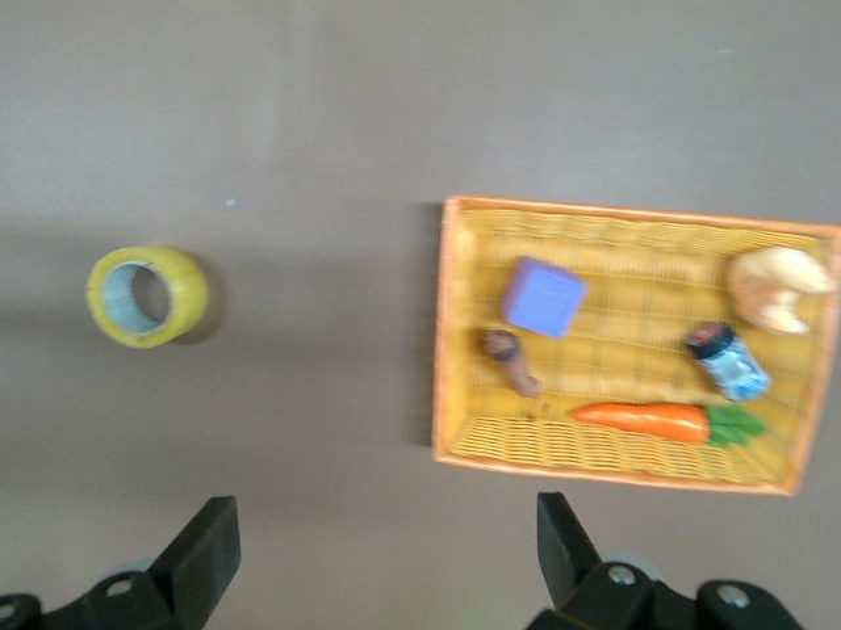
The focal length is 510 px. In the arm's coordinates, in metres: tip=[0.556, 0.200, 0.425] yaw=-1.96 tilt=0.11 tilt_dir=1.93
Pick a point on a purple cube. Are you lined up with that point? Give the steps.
Purple cube: at (544, 295)
Where the gripper would land: (437, 310)
Error right in the image ≈ 0.107 m
Error up in the image ≈ 0.014 m
Image right, in the arm's axes = (cos(yaw), sin(yaw)) = (cos(-1.96), sin(-1.96)) = (-0.379, -0.925)
Image up, in the arm's axes = (-sin(yaw), cos(yaw)) = (0.925, -0.379)
Move = error right * image right + error up * image up = 0.107 * (-0.379, -0.925) + 0.014 * (0.925, -0.379) = (-0.028, -0.104) m
New position = tip + move = (0.556, 0.200) + (-0.028, -0.104) = (0.528, 0.096) m
Distance to move = sqrt((-0.028)^2 + (-0.104)^2) = 0.108 m
Lined up (within 0.02 m)? 0.108 >= 0.02, so no
